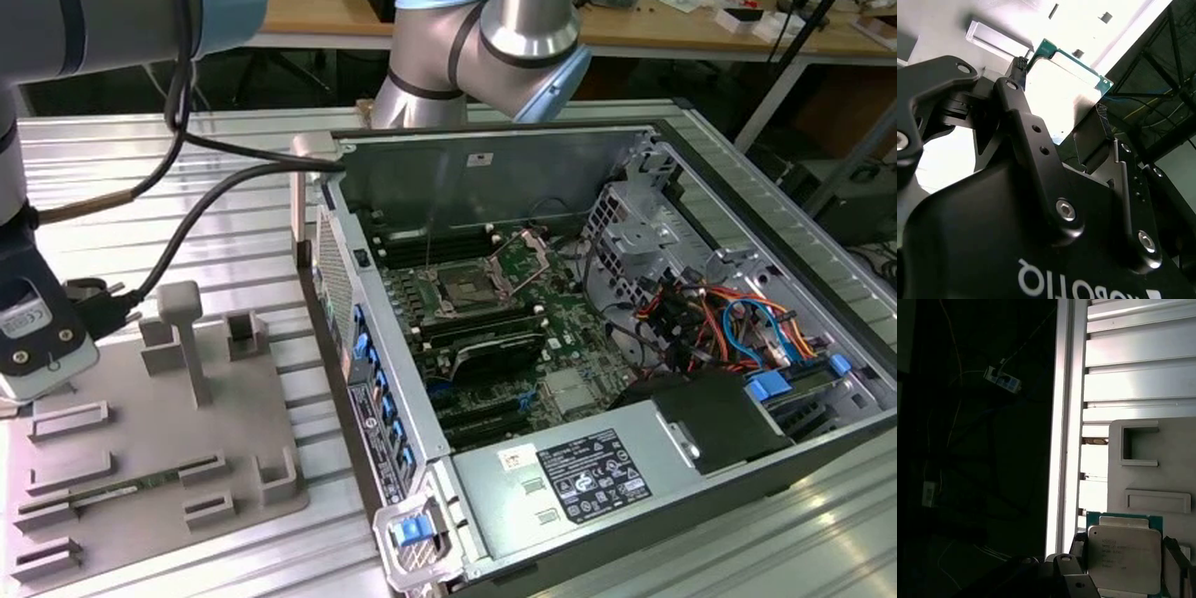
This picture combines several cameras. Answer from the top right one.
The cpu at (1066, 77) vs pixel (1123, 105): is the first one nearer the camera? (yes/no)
yes
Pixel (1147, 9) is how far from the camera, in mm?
225mm
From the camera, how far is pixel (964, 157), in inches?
13in
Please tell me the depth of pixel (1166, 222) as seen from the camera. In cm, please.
11cm
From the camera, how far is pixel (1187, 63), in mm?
1213mm
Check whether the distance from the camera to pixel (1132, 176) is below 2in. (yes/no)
no
